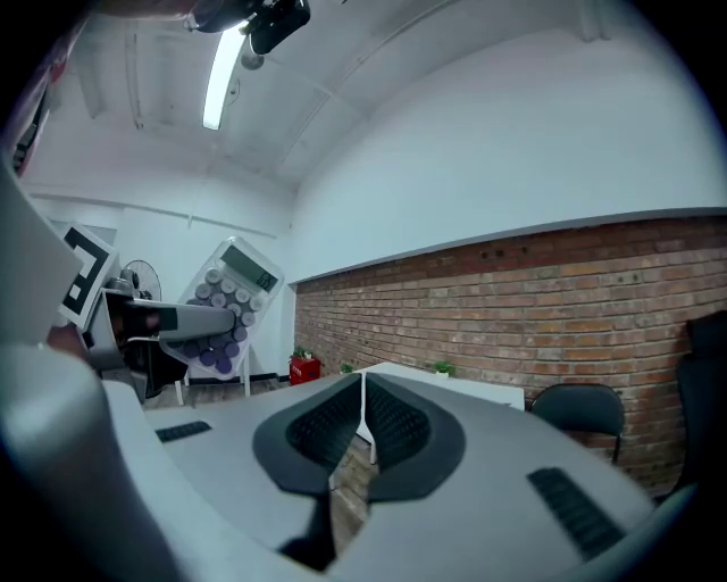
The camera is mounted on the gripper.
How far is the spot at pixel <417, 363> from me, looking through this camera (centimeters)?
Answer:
That's 92.8 cm.
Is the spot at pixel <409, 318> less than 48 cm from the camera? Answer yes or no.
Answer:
No
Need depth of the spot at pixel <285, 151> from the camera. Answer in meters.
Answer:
Roughly 1.817 m from the viewpoint.
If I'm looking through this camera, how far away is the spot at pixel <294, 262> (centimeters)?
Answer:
214.2 cm from the camera.
